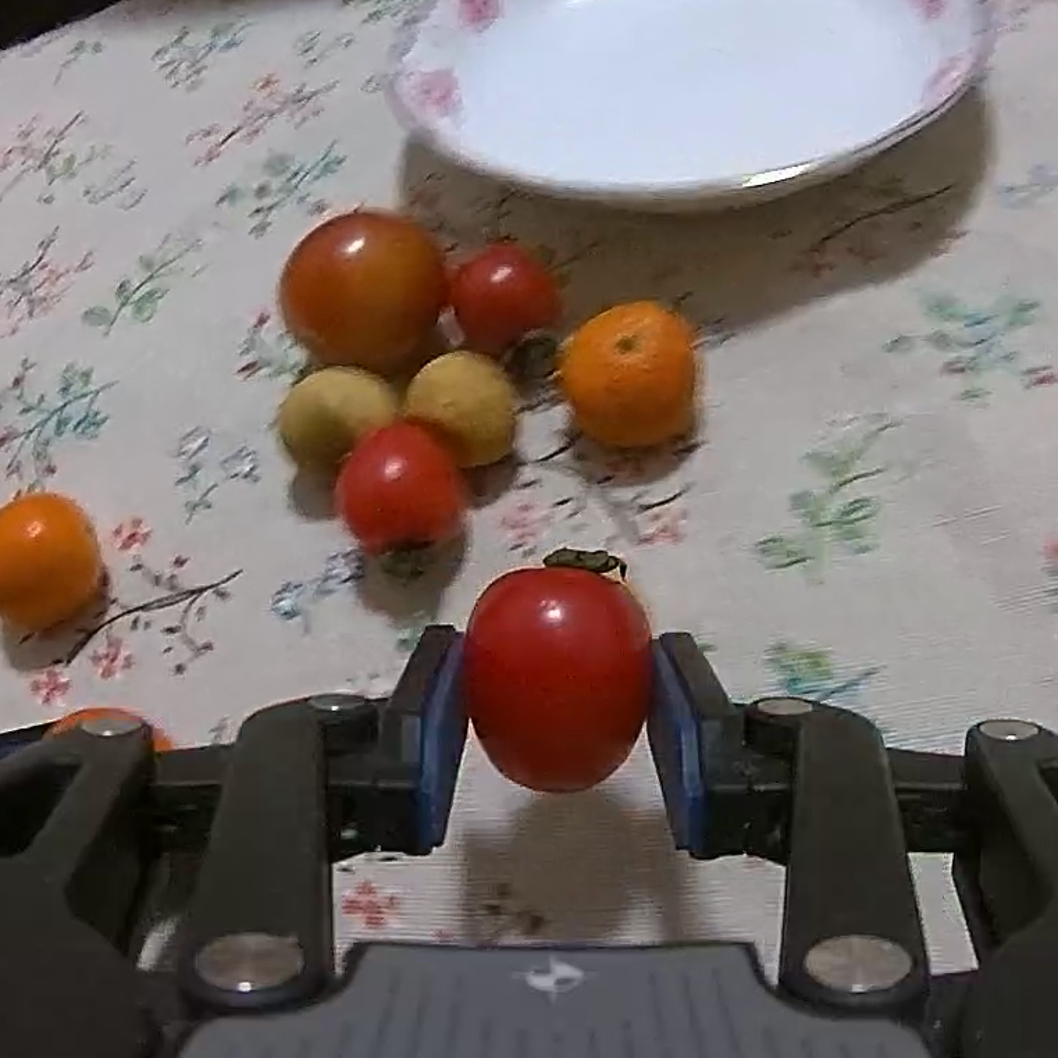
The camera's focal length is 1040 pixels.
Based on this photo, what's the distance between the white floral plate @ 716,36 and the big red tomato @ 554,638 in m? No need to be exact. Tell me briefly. Estimated: 0.26 metres.
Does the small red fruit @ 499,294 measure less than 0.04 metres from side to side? Yes.
